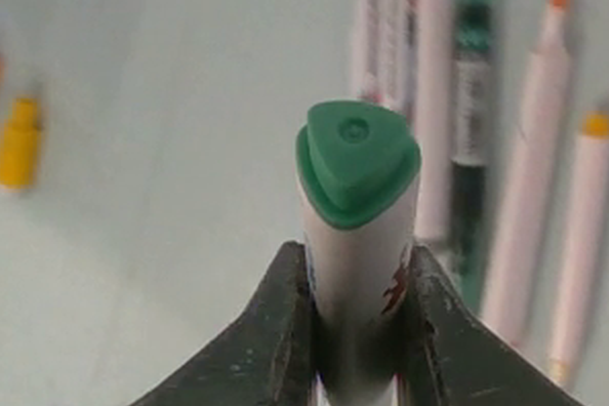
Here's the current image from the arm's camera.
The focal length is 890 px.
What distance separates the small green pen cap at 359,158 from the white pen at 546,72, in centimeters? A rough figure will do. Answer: 15 centimeters
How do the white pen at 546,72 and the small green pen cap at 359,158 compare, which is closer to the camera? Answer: the small green pen cap
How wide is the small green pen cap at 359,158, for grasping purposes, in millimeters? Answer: 14 millimeters
